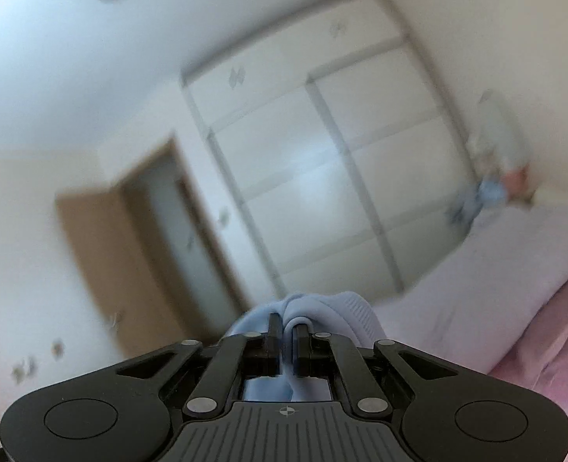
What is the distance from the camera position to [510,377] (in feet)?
1.669

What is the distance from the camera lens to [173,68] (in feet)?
6.573

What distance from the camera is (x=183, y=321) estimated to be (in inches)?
101.46

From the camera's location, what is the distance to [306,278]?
2.217m

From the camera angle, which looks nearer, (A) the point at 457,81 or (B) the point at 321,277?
(A) the point at 457,81

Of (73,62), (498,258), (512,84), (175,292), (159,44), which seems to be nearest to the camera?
(498,258)

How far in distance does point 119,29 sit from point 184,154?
3.929 feet

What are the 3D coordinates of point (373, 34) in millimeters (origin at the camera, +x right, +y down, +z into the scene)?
(621, -1411, 1666)

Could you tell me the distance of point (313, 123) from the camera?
1950 millimetres

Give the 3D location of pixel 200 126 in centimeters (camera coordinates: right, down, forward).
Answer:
(-67.4, -85.2, 218.8)

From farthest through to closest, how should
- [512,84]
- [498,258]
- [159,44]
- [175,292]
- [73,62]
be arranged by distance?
[175,292], [159,44], [73,62], [512,84], [498,258]

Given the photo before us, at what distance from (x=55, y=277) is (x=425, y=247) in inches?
108.53

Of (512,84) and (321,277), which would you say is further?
(321,277)

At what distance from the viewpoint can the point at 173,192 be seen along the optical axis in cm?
248.3

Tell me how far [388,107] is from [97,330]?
8.780ft

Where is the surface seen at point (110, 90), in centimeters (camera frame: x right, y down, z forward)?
(-138.1, -115.0, 183.5)

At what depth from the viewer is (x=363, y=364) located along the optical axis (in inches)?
2.89

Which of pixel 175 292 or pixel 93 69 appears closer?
pixel 93 69

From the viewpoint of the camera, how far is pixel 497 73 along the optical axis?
1.018 metres

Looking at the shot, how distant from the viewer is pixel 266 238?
2.235m

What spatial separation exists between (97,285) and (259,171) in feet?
5.210

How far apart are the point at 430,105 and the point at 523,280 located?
5.140 feet

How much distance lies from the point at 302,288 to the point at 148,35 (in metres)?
2.210
